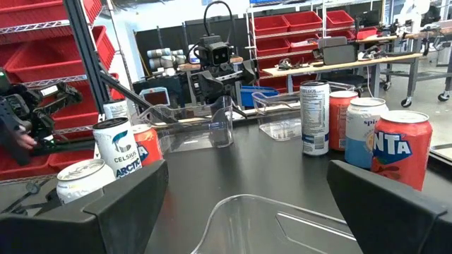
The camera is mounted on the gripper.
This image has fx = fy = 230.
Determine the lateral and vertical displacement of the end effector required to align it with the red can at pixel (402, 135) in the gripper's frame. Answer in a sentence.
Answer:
The sideways and vertical offset from the gripper's axis to the red can at pixel (402, 135) is 220 millimeters to the right and 57 millimeters down.
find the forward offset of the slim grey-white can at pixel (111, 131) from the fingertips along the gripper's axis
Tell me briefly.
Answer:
The slim grey-white can at pixel (111, 131): 228 millimeters.
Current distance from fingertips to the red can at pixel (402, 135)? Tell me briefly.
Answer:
About 290 millimeters from the red can at pixel (402, 135).
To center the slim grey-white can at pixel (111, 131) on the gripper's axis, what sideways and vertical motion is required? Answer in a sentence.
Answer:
To center the slim grey-white can at pixel (111, 131) on the tool axis, the gripper moves 188 millimeters to the left and 71 millimeters down.
